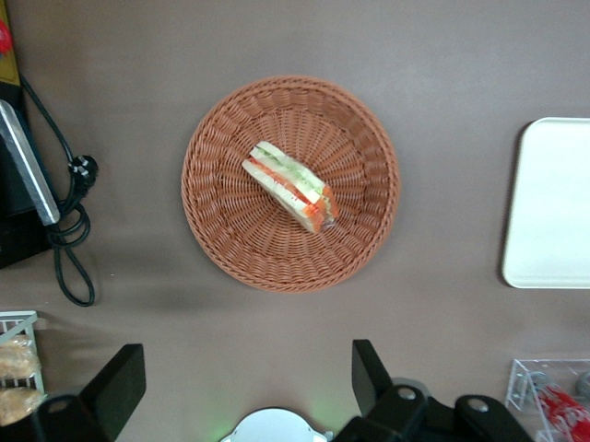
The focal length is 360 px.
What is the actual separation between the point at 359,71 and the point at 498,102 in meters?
0.211

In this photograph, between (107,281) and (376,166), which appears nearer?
(376,166)

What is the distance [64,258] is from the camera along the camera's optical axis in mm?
542

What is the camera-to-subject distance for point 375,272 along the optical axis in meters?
0.567

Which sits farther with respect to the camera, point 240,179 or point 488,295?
point 488,295

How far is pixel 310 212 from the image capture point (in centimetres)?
41.6

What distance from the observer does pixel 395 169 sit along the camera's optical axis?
48.0cm

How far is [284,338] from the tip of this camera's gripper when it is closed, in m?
0.442

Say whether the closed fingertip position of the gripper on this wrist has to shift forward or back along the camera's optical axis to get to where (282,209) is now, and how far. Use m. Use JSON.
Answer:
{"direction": "forward", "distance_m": 0.356}

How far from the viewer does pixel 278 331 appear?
0.582m

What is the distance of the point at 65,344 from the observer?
57.5 centimetres

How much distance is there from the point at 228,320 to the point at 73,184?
0.304 metres

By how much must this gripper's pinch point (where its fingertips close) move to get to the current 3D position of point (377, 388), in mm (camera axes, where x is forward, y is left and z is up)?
(-49, -38, 0)

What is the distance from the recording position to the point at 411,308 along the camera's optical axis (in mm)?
582

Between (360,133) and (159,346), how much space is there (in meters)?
0.460

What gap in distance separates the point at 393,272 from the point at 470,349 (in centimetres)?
19.8

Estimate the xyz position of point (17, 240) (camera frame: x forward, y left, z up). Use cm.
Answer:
(46.3, 36.5, -2.0)

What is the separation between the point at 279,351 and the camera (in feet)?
1.934

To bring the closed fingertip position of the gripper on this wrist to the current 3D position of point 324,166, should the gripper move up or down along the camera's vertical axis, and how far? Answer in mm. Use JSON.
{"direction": "up", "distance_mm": 137}

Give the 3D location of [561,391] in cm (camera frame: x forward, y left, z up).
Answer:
(57.3, -42.5, -26.8)

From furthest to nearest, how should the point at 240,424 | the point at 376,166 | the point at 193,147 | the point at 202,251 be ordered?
the point at 240,424, the point at 202,251, the point at 376,166, the point at 193,147

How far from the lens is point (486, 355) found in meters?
0.604

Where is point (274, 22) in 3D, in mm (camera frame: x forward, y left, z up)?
(488, 32, 279)

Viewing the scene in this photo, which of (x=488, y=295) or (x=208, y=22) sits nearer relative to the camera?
(x=208, y=22)

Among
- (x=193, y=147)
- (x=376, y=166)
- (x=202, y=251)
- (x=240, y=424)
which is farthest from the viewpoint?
(x=240, y=424)

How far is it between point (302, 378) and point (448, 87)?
509 mm

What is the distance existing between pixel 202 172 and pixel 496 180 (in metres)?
0.438
